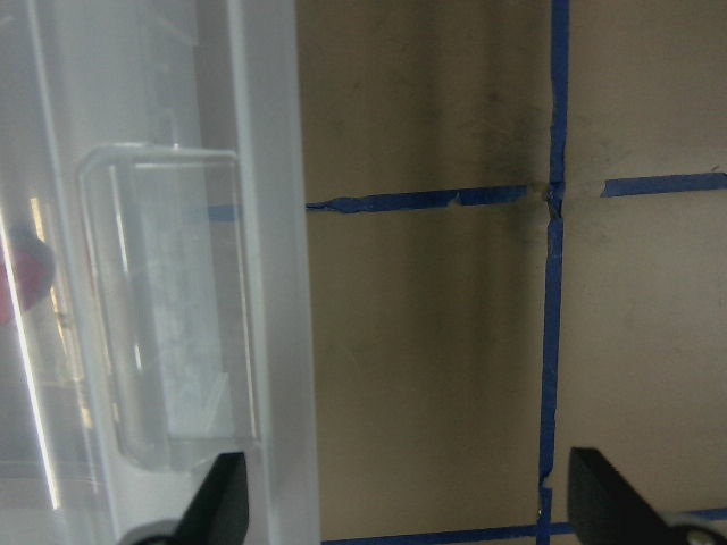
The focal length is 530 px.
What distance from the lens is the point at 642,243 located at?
0.322 m

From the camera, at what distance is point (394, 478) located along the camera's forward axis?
35.8cm

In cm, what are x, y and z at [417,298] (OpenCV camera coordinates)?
(2.9, 1.8, 32.6)

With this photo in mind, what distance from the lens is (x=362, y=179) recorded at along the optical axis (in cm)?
30.7

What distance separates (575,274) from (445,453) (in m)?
0.146

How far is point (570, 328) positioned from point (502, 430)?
0.082 metres

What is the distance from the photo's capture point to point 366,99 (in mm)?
295

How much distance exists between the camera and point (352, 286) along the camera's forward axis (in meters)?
0.323

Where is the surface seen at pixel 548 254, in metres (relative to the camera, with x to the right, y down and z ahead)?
(0.109, -0.009, 0.322)

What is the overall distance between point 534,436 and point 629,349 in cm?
8.5

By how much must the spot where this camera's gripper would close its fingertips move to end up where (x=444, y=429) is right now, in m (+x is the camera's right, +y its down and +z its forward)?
(0.039, 0.047, 0.190)

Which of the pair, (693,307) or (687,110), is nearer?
(687,110)

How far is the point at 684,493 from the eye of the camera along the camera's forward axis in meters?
0.370

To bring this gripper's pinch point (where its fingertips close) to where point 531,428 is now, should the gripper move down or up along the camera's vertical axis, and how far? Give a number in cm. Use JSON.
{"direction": "down", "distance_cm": 4.7}

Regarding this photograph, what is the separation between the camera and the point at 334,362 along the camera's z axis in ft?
1.099

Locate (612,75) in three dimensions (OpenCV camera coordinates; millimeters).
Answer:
(137, -110, 296)

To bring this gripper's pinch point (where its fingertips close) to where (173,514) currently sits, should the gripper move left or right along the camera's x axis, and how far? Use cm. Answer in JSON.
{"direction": "left", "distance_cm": 12.5}

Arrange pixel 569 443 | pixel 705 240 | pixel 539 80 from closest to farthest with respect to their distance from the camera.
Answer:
pixel 539 80 → pixel 705 240 → pixel 569 443

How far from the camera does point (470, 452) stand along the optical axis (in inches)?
13.98

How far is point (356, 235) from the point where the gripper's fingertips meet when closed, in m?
0.176

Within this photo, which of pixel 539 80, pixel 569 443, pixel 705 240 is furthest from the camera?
pixel 569 443

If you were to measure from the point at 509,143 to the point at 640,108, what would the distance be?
3.05 inches

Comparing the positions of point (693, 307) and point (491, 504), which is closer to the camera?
point (693, 307)

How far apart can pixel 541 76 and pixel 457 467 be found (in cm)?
25.4

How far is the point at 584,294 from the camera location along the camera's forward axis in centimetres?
32.9

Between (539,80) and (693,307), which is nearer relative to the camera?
(539,80)

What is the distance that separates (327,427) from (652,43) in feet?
0.990
